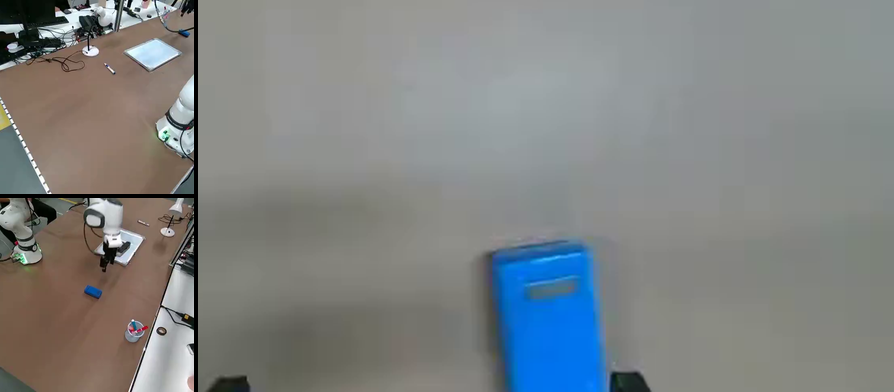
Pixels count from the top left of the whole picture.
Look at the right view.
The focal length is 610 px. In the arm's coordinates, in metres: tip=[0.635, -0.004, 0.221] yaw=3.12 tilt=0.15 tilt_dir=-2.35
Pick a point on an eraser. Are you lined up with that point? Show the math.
Eraser: pixel (549, 342)
Going straight down, the gripper lands at: (420, 253)
Gap right in the image ≈ 0.071 m
Gap up in the image ≈ -0.047 m
Image right, in the arm's axes = (cos(yaw), sin(yaw)) = (cos(3.12), sin(3.12)) = (-1.000, 0.022)
Image up, in the arm's axes = (-sin(yaw), cos(yaw)) = (-0.022, -1.000)
Move = gap right × image right + gap up × image up = 0.071 × (-1.000, 0.022) + (-0.047) × (-0.022, -1.000) = (-0.070, 0.049) m
Goal = tip + move = (0.635, -0.004) + (-0.070, 0.049) = (0.565, 0.045) m
Distance to move = √((-0.070)² + 0.049²) = 0.085 m
Lined up (within 0.02 m)? 0.085 ≥ 0.02, so no
